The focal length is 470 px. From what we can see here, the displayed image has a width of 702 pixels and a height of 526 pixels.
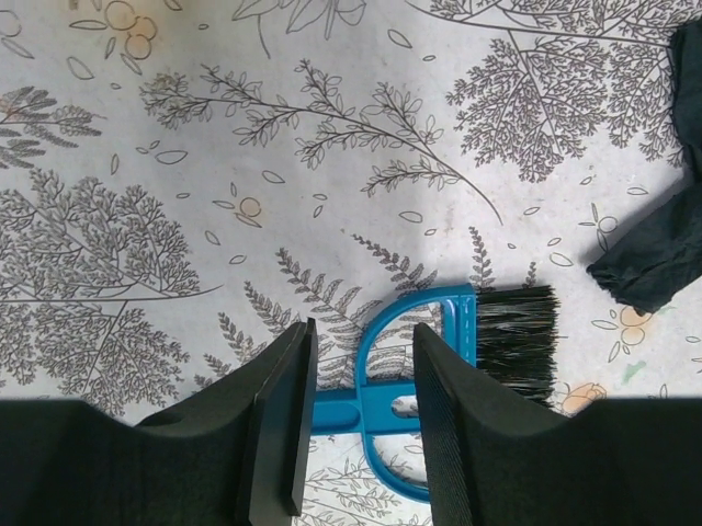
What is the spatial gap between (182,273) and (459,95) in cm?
12.1

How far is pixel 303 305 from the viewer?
0.19 meters

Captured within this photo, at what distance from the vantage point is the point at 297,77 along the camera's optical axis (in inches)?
6.19

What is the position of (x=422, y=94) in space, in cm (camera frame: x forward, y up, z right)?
(15.7, 5.6, 2.4)

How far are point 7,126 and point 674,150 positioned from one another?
23.3 cm

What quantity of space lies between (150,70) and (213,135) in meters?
0.03

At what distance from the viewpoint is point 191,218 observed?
0.579 feet

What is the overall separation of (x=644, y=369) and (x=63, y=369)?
24.6cm

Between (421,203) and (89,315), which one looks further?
(89,315)

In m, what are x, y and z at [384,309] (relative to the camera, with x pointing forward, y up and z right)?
(0.186, -0.018, 0.013)

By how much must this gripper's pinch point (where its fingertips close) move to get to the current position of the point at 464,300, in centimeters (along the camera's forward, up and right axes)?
(2.7, 0.6, 3.9)

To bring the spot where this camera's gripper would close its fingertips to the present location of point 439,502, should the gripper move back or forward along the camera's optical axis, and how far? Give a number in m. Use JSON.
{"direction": "back", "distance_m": 0.058}

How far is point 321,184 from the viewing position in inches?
6.69

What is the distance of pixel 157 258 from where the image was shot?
7.20 inches

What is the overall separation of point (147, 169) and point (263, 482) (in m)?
0.13

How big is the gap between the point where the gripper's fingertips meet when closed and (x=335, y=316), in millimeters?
41

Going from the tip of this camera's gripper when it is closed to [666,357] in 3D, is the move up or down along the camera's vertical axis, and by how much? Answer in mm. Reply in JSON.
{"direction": "down", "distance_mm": 19}

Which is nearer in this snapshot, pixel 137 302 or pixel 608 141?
pixel 608 141

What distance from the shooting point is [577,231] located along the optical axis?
6.78 inches

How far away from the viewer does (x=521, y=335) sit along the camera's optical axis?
0.18 metres

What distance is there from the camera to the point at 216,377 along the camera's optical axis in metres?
0.20

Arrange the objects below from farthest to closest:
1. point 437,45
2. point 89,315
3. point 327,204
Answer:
point 89,315, point 327,204, point 437,45

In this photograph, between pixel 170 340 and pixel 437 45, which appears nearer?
pixel 437 45

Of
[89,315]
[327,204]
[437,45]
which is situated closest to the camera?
[437,45]

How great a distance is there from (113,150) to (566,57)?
6.19 inches

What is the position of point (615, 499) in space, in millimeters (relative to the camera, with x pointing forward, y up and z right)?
(32, -17, 19)

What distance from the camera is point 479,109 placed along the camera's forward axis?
0.16m
